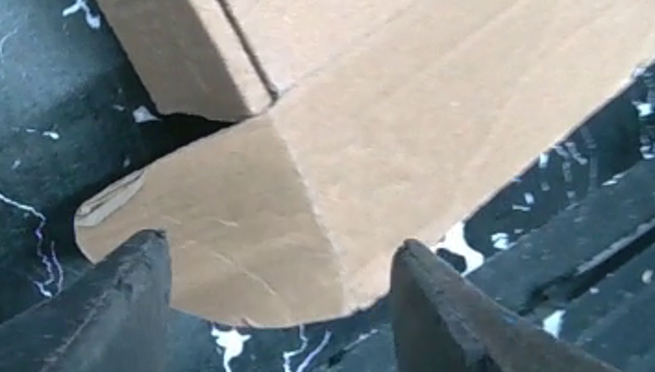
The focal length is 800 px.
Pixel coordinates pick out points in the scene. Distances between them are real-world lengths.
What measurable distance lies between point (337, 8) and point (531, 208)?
0.154 metres

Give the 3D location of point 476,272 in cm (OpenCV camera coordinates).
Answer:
(5.3, 3.1, 29.3)

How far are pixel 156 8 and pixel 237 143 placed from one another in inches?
1.43

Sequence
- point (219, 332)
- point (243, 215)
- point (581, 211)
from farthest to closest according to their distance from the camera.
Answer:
point (581, 211), point (219, 332), point (243, 215)

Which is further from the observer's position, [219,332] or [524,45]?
[219,332]

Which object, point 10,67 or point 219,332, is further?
point 219,332

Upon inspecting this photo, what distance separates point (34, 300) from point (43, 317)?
0.387ft

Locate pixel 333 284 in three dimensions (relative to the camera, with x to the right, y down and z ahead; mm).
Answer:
(1, 23, 189)

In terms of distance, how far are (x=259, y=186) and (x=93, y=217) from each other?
42 mm

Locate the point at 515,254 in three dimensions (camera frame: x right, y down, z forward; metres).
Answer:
(0.070, 0.025, 0.303)

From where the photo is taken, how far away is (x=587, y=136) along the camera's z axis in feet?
1.032

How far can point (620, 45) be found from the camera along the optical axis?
0.746 feet

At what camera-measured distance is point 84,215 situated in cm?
19.0

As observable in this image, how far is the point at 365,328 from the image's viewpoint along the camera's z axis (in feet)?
0.890

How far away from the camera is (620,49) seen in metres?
0.228

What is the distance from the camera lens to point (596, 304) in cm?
33.3

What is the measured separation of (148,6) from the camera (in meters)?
0.181

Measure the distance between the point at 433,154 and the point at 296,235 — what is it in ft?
0.130

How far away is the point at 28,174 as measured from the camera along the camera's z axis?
20.6 centimetres

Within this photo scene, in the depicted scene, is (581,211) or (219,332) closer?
(219,332)

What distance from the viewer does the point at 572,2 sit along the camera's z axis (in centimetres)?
21.5

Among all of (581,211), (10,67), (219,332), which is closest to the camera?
(10,67)

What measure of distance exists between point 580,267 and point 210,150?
203 millimetres
